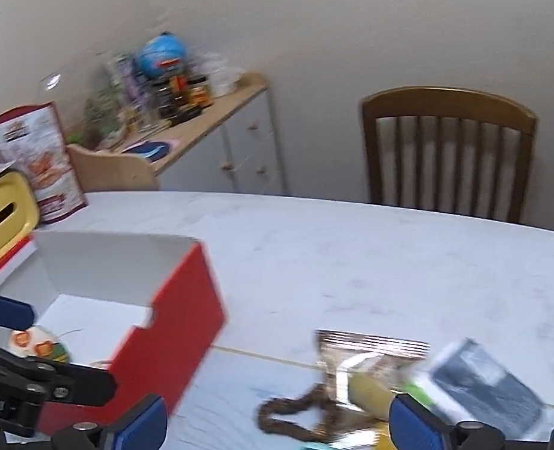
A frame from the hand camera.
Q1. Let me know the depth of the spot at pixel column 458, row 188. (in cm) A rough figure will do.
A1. 113 cm

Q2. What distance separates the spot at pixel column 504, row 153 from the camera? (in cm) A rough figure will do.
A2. 103 cm

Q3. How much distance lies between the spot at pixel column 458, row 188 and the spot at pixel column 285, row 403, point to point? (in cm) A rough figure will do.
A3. 93 cm

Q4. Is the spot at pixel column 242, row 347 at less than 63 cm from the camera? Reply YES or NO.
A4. YES

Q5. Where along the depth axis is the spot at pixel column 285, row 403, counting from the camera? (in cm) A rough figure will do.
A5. 37 cm

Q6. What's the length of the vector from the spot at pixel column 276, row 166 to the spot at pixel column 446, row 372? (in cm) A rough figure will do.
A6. 109 cm

